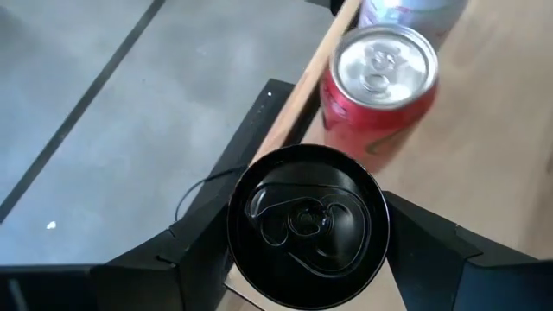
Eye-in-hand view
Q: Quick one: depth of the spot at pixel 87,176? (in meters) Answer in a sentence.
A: The estimated depth of the spot at pixel 87,176 from the camera is 1.32 m.
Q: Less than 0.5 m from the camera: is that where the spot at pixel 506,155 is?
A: yes
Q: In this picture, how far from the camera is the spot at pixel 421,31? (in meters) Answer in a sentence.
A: The camera sees the spot at pixel 421,31 at a depth of 0.18 m.
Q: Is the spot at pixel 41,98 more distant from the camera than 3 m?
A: no
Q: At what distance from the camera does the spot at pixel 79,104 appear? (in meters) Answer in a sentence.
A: Measured from the camera, the spot at pixel 79,104 is 1.47 m away.
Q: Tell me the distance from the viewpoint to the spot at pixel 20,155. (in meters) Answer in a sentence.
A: The estimated depth of the spot at pixel 20,155 from the camera is 1.42 m.
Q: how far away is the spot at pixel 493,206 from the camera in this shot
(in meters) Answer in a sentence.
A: From the viewpoint of this photo, the spot at pixel 493,206 is 0.23 m away.
